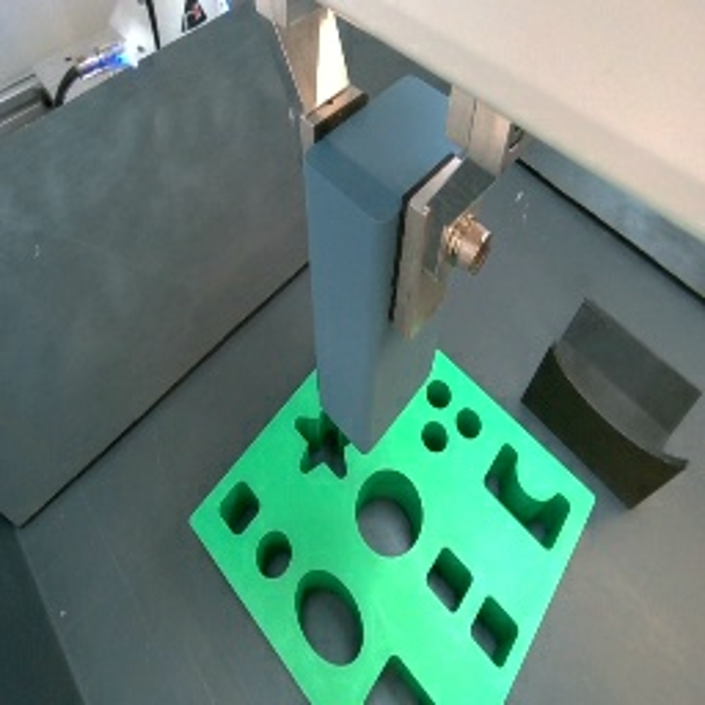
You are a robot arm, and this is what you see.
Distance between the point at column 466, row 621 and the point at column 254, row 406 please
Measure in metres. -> Roughly 0.241 m
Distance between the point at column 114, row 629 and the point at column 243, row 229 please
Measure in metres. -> Roughly 0.300 m
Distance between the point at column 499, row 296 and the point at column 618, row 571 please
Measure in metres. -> Roughly 0.235 m
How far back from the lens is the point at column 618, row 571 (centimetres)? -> Roughly 36.5 cm
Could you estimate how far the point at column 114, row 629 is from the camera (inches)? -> Roughly 13.6 in
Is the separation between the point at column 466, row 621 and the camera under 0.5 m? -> Yep
